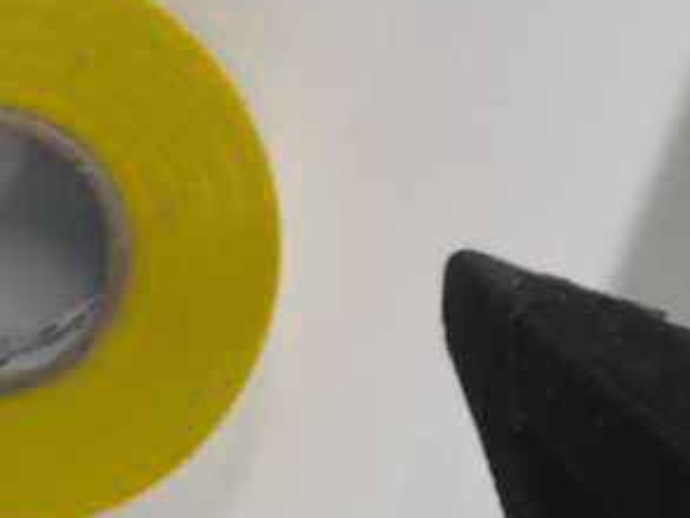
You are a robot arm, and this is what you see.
For this image, determine the depth of the spot at pixel (34, 147). (in cm) Roughly is fine. I'd estimate 20 cm.
What's the distance from my viewpoint to the spot at pixel (535, 321) in cm? Roughly is fine. Around 14 cm.
Along the viewing direction, how far away is the spot at pixel (3, 328) in cm? Roughly is fine. I'd estimate 20 cm.
How much distance lies between the spot at pixel (140, 173) and the spot at pixel (17, 481), point to point in cm? Roughly is fine. Estimated: 4 cm.
How far does the camera sit from the spot at pixel (655, 83) in cm? Roughly is fine. Looks like 22 cm.
How far does the camera sit from the spot at pixel (17, 481) in cm? Roughly is fine. It's roughly 19 cm from the lens.
Find the depth of the spot at pixel (140, 173). (in cm) Roughly is fine. About 19 cm from the camera.
Judging from the image, how far is the spot at pixel (227, 373) from the spot at pixel (535, 321) in cm? Roughly is fine. About 7 cm apart.
